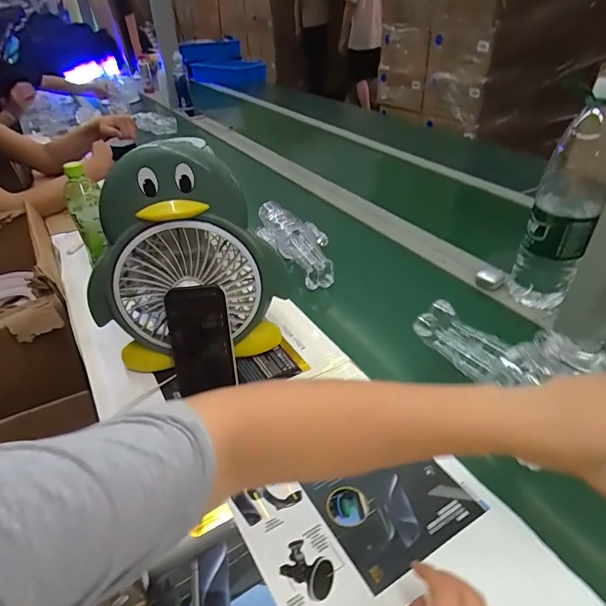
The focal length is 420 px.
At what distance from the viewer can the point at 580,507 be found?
1.858 ft

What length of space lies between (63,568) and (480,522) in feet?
1.204

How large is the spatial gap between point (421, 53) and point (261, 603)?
2780 mm

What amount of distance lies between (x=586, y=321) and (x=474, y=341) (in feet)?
0.813

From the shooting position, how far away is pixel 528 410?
31.4 cm

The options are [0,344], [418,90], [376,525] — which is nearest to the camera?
[376,525]

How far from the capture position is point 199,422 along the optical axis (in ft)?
0.899

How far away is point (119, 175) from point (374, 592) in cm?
49.6

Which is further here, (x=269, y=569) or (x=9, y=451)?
(x=269, y=569)

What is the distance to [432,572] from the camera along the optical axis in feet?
0.999

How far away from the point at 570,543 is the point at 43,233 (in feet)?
3.838

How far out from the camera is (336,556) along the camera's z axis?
390 mm

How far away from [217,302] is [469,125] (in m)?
2.301

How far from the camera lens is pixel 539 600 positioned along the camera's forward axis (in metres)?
0.352

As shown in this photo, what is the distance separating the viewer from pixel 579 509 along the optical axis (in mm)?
567

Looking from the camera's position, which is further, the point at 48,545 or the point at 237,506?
the point at 237,506

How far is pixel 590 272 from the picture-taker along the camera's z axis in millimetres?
574

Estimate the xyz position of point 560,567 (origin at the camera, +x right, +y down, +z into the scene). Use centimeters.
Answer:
(23.1, 23.7, 36.9)

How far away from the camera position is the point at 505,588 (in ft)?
1.181

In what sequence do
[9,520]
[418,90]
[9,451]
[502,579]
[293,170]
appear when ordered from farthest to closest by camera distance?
[418,90] > [293,170] > [502,579] > [9,451] > [9,520]

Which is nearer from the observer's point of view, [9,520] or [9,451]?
[9,520]

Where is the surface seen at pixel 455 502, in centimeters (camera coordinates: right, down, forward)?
(15.7, 20.6, 42.7)

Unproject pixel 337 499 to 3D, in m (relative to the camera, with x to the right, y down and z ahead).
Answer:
(0.036, 0.208, 0.436)
